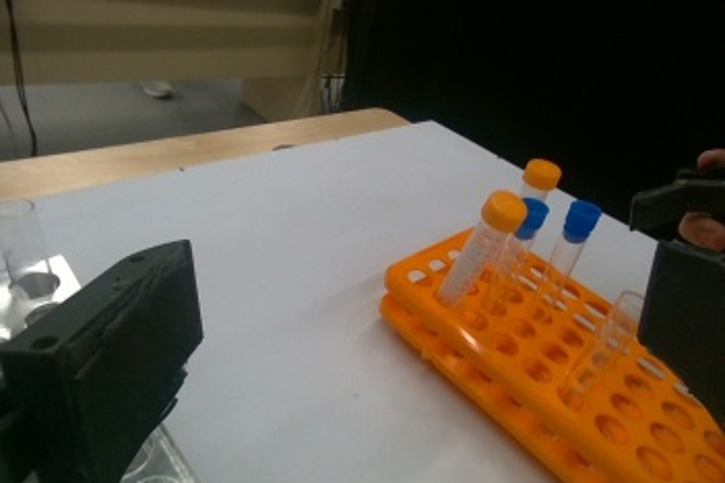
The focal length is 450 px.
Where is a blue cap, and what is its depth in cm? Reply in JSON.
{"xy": [583, 215], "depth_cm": 23.5}
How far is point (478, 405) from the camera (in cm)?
28.0
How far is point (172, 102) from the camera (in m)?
2.132
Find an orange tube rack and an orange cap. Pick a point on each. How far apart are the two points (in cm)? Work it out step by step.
Orange tube rack: pixel (641, 444), depth: about 22.2 cm
Orange cap: pixel (505, 211), depth: about 22.0 cm
Gap across the image: about 13.6 cm
Depth gap = 22.2 - 22.0 = 0.2 cm
Distance = sqrt(gap across the image^2 + depth gap^2) = sqrt(13.6^2 + 0.2^2) = 13.6 cm
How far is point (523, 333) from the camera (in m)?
0.283
